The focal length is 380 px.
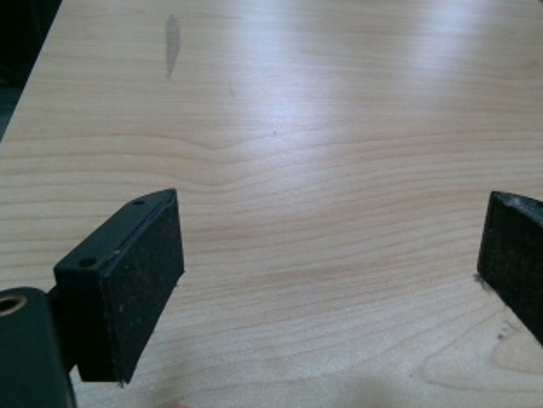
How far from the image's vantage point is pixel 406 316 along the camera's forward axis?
0.132 metres

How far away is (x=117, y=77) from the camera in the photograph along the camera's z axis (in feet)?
0.705

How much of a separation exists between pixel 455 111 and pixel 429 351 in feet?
0.556

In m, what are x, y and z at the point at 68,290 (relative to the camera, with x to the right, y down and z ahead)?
(-0.034, 0.015, 0.065)

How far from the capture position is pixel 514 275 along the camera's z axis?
0.272ft

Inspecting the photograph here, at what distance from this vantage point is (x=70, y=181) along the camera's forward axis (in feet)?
0.519

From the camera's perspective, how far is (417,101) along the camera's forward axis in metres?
0.238

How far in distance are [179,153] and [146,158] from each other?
15 millimetres

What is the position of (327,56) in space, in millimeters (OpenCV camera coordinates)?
(40, -105, 266)

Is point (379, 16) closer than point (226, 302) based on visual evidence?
No

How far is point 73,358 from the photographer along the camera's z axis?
0.229ft

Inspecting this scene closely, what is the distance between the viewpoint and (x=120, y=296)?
6.9cm

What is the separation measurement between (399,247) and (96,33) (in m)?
0.228

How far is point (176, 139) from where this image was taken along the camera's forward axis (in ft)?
0.603

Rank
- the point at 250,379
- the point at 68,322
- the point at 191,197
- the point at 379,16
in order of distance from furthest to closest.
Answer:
the point at 379,16
the point at 191,197
the point at 250,379
the point at 68,322

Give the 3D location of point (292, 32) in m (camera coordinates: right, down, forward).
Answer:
(0.016, -0.131, 0.287)

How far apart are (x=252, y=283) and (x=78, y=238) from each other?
6.5 cm

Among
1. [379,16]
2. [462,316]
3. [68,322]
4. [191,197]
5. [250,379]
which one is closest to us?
[68,322]

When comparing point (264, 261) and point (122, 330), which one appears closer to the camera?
point (122, 330)

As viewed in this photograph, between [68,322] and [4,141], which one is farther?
[4,141]

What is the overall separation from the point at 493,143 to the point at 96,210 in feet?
0.705

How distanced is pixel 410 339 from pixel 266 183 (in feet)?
0.285

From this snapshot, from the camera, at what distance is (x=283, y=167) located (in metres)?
0.179
